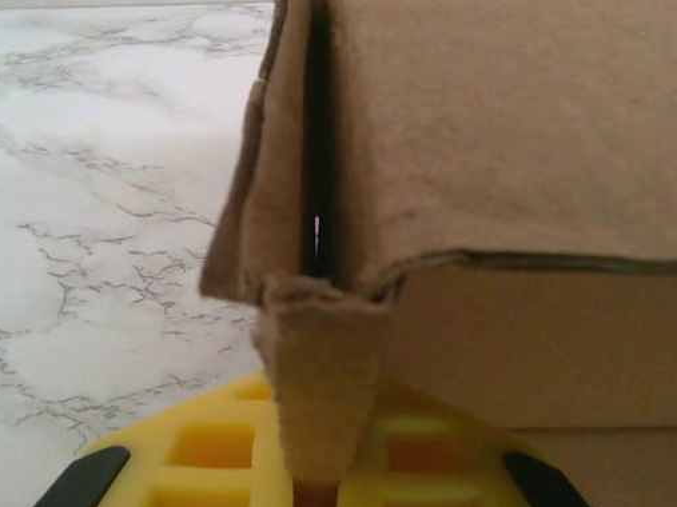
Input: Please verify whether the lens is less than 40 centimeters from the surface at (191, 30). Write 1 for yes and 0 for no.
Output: 1
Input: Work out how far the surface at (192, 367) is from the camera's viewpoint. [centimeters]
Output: 19.1 centimeters
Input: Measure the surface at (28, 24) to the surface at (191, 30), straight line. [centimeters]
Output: 10.0 centimeters
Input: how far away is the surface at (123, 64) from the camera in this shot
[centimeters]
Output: 29.4 centimeters
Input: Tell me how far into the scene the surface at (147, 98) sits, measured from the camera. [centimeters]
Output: 27.9 centimeters
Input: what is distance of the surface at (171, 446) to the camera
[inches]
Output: 2.5 inches
